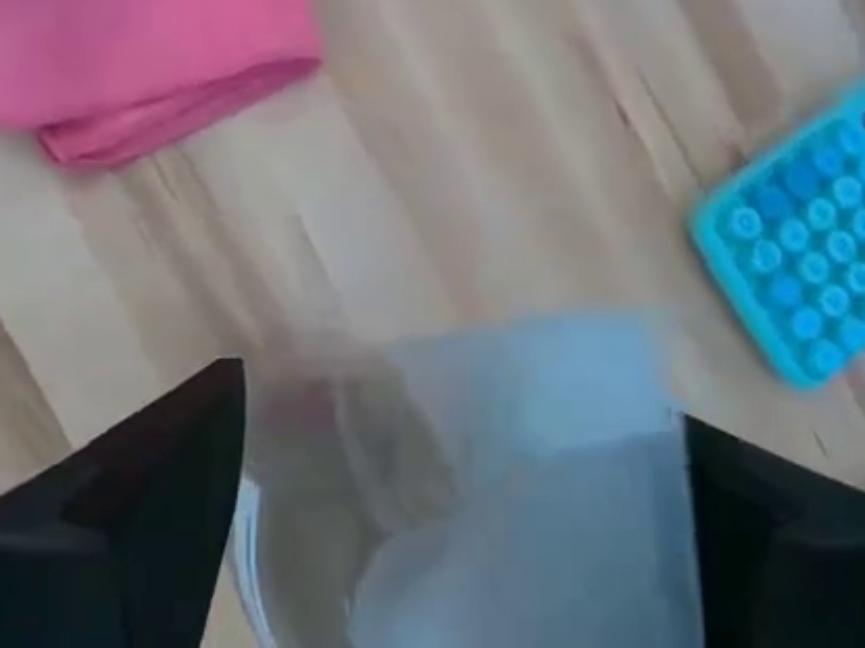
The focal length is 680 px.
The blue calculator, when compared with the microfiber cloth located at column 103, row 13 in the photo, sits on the right.
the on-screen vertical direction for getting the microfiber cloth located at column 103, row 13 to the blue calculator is down
